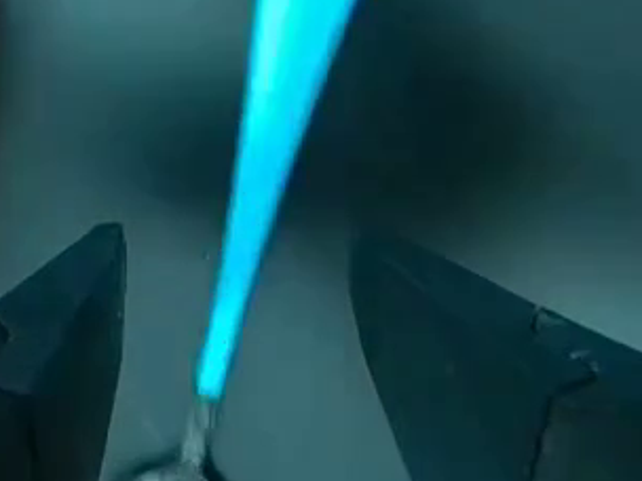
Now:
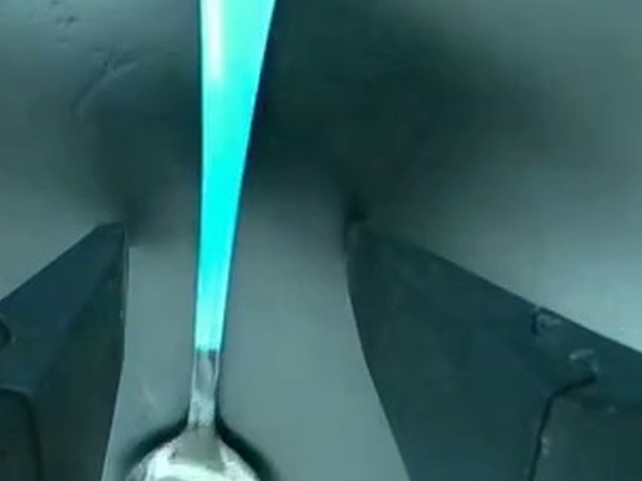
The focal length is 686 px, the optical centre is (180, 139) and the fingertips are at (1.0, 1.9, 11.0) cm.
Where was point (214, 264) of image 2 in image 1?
[230, 302]
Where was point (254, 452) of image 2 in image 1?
out of view
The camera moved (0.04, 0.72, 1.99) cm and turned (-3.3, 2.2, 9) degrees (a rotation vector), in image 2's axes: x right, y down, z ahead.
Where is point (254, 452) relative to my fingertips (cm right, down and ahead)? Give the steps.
In image 1: out of view, so can't triangulate
Depth ≈ 13.3 cm
Right of the camera = (x − centre x) × depth / focal length = (254 − 180) × 13.3 / 686 = 1.4 cm
Down from the camera = (y − centre y) × depth / focal length = (452 − 139) × 13.3 / 686 = 6.1 cm
Offset = (right, down, depth) − fingertips = (1.4, 6.1, 13.3) − (1.0, 1.9, 11.0) = (0.4, 4.2, 2.3) cm
Between the fingers? no
